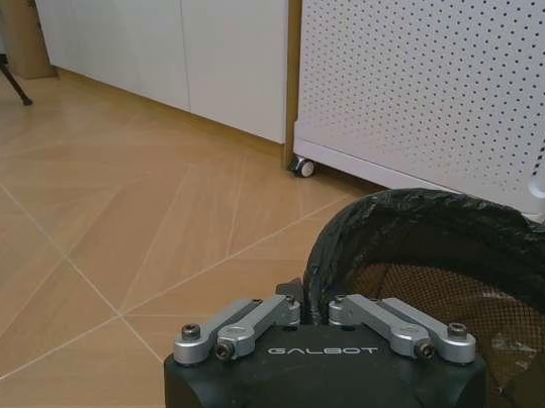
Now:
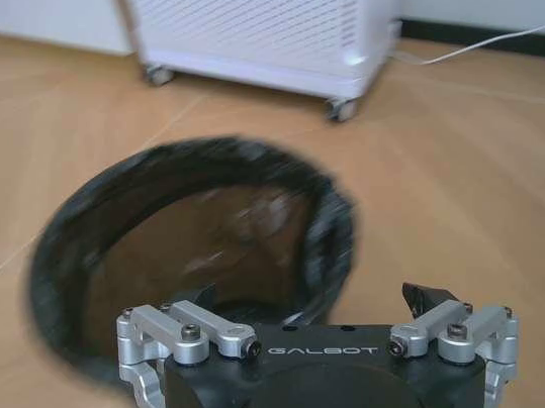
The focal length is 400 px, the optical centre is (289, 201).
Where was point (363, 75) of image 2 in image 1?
[541, 211]
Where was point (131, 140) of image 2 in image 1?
[264, 223]
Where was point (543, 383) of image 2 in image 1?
out of view
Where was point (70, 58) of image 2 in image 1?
[224, 137]
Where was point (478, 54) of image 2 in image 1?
out of view
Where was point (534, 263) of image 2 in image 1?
out of view
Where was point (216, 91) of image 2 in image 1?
[357, 195]
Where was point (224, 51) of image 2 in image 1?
[380, 157]
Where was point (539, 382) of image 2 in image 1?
out of view
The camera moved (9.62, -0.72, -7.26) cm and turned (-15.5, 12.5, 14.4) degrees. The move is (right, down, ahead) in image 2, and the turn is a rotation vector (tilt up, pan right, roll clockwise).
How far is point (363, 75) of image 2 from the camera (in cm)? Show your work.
Same point in image 1: (541, 211)
Lens distortion: small
Without the rotation = (541, 211) rotated by (15.5, -12.5, -14.4) degrees = (423, 56)
Shift in x = 423 - 363 = 60 px
Pixels from centre = 423 - 289 = 134 px
Depth = (focal length * move right - pixels from centre * move ahead) / shift = (400 * 9.62 - 134 * (-7.26)) / 60 = (3848 - (-972.84)) / 60 = 4820.84 / 60 = 80.3 cm
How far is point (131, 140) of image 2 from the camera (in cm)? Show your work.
Same point in image 1: (264, 223)
Lens distortion: small
Without the rotation = (264, 223) rotated by (15.5, -12.5, -14.4) degrees = (165, 130)
Shift in x = 165 - 131 = 34 px
Pixels from centre = 165 - 289 = -124 px
Depth = (focal length * move right - pixels from centre * move ahead) / shift = (400 * 9.62 - (-124) * (-7.26)) / 34 = (3848 - 900.24) / 34 = 2947.76 / 34 = 86.7 cm
